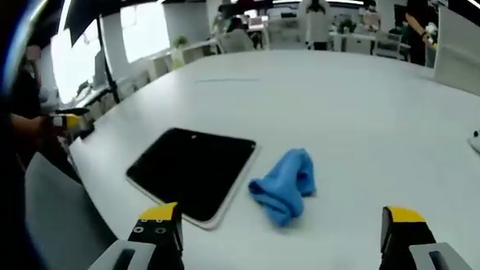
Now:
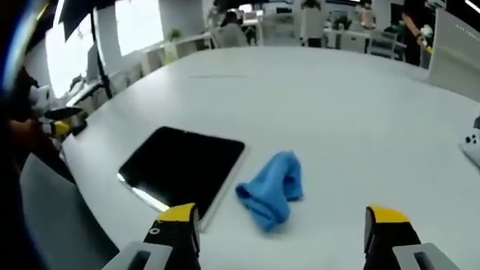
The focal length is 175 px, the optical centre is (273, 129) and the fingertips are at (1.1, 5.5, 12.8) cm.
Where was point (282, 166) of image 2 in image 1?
[295, 162]
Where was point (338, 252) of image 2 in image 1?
[352, 248]
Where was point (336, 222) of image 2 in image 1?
[350, 218]
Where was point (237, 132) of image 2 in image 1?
[248, 131]
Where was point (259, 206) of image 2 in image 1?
[273, 201]
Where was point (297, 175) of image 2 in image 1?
[309, 172]
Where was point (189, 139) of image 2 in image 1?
[200, 139]
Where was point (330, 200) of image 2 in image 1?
[342, 196]
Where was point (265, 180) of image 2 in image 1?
[279, 175]
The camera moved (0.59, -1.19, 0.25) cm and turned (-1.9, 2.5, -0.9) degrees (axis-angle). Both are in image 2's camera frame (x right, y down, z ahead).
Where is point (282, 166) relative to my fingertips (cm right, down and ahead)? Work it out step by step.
Match in image 1: (295, 162)
Lens distortion: small
Without the rotation = (295, 162) rotated by (1.9, -2.5, 0.9) degrees = (287, 156)
Disparity in y = 156 - 166 = -10 px
Pixels from centre = 156 - 129 = 27 px
Depth = (focal length * move down - pixels from centre * move ahead) / disparity = (175 * (-1.19) - 27 * 0.25) / (-10) = (-208.25 - 6.75) / (-10) = -215 / (-10) = 21.5 cm
Right of the camera = (x - centre x) * depth / focal length = (282 - 273) * 21.5 / 175 = 1.1 cm
Down from the camera = (y - centre y) * depth / focal length = (166 - 129) * 21.5 / 175 = 4.5 cm
From the fingertips = (right, down, depth) - fingertips = (1.1, 4.5, 21.5) - (1.1, 5.5, 12.8) = (0.0, -1.0, 8.7) cm
Is that point where the fingertips would close? no
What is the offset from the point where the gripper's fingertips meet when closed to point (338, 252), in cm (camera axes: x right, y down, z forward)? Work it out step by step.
Match in image 1: (352, 248)
Lens distortion: too large to triangulate
Depth ≈ 14.4 cm
Right of the camera ≈ 6.9 cm
Down from the camera ≈ 13.0 cm
From the fingertips = (right, down, depth) - fingertips = (6.9, 13.0, 14.4) - (1.1, 5.5, 12.8) = (5.8, 7.5, 1.6) cm
Is that point where the fingertips would close? no
